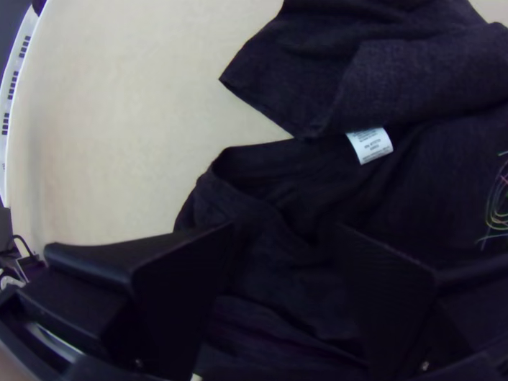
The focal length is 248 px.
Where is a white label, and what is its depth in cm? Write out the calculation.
Pixel: (369, 144)
Endpoints: (364, 130), (377, 158)
Apparent span = √((377 − 364)² + (158 − 130)²) = 31 px
Real span ≈ 1.5 cm
Distance from the camera = focal length × real span ÷ apparent span = 248 × 1.5 ÷ 31 = 12.0 cm
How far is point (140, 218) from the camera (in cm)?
18.1
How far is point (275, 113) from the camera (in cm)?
13.5
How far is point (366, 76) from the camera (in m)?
0.102
